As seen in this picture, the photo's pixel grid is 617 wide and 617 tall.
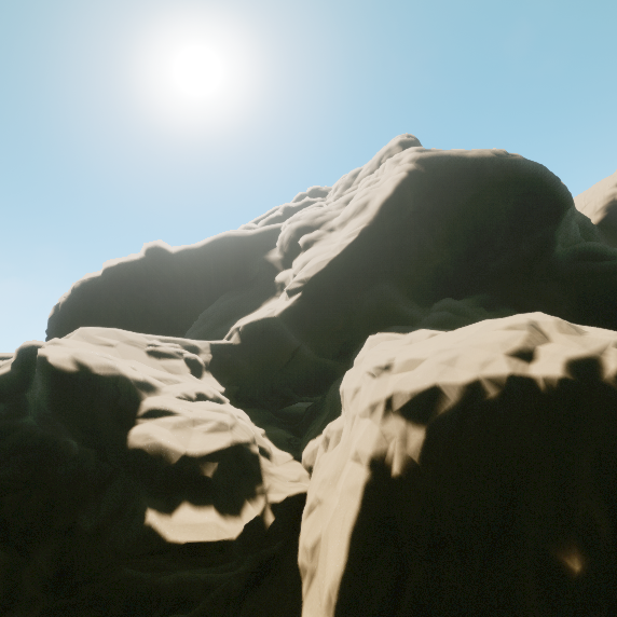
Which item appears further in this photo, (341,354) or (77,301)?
(77,301)

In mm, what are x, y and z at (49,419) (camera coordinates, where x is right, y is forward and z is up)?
(-6095, 7902, -2590)

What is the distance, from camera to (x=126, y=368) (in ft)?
30.1

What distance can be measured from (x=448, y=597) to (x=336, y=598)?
2067mm

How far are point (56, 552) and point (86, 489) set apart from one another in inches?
48.7

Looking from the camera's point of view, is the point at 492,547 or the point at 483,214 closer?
the point at 492,547

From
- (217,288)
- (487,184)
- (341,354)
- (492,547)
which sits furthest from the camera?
(217,288)

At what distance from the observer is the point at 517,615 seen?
5.70 meters

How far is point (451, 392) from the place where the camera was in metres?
8.54

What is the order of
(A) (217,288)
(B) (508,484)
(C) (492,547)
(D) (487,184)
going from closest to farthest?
(C) (492,547) < (B) (508,484) < (D) (487,184) < (A) (217,288)

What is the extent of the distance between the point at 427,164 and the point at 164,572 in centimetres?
2602

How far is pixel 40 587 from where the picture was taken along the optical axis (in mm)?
7109

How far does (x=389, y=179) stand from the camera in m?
23.9

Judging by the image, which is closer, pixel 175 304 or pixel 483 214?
pixel 483 214

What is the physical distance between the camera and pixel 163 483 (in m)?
7.58

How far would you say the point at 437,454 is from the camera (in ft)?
25.8

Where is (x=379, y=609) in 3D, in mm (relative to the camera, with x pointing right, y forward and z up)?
(1332, 6579, -5715)

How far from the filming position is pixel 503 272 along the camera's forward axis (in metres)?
20.6

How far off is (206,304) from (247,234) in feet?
25.5

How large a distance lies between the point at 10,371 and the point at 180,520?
24.3 ft

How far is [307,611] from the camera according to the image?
723 centimetres

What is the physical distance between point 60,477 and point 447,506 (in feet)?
28.5

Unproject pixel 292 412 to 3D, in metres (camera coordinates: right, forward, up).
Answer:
(-0.82, 17.61, -5.31)
